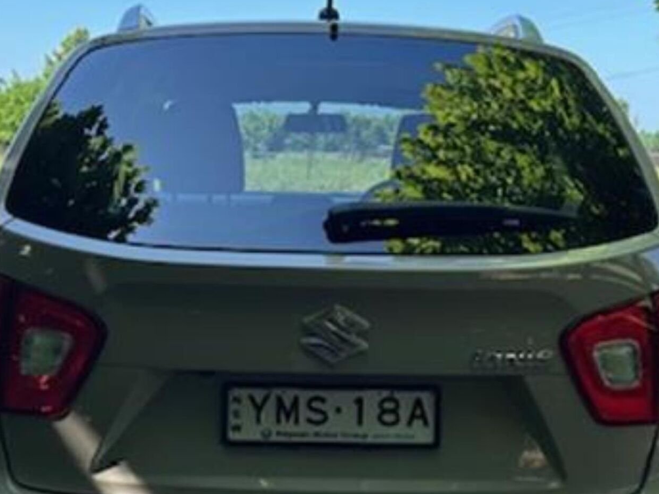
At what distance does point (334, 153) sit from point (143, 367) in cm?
91

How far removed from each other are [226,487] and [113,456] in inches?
8.3

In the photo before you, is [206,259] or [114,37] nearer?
[206,259]

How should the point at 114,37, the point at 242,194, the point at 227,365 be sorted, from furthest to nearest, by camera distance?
1. the point at 114,37
2. the point at 242,194
3. the point at 227,365

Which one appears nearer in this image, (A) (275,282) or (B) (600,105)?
(A) (275,282)

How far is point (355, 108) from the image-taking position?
252 cm

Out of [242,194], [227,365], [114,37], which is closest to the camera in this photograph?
[227,365]

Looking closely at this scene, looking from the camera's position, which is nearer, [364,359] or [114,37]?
[364,359]

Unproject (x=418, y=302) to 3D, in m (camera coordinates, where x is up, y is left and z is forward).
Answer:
(-0.10, -0.16, 1.82)

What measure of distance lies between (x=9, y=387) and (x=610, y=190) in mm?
1246

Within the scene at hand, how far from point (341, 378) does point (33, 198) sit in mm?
714

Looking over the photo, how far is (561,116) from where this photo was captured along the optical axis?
7.55 ft

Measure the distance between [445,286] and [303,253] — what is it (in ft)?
0.87

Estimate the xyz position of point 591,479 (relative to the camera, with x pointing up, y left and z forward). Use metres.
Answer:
(-0.43, -0.48, 1.85)

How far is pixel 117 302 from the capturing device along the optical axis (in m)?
1.81

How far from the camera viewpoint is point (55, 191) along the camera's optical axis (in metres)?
2.03

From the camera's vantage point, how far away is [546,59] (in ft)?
8.24

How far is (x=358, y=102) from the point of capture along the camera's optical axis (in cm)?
250

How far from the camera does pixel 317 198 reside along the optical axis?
2.12 m

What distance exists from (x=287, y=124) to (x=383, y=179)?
494 millimetres

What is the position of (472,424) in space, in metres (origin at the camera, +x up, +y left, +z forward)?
(-0.33, -0.26, 1.85)

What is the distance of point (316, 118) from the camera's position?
2575mm

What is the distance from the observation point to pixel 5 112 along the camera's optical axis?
51893 mm
